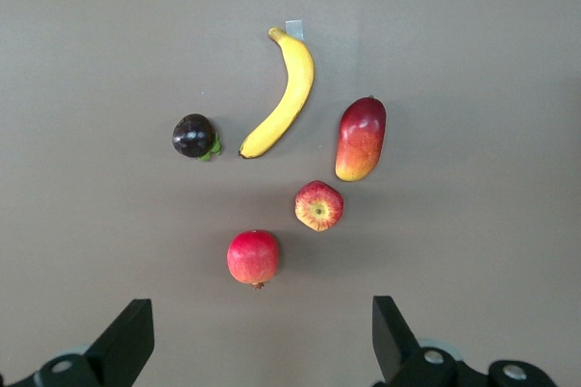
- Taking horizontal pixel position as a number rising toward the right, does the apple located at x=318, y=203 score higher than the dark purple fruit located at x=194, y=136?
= yes
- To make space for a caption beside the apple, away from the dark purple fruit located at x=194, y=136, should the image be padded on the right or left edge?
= right
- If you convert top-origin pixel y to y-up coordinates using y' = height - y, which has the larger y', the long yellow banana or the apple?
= the long yellow banana
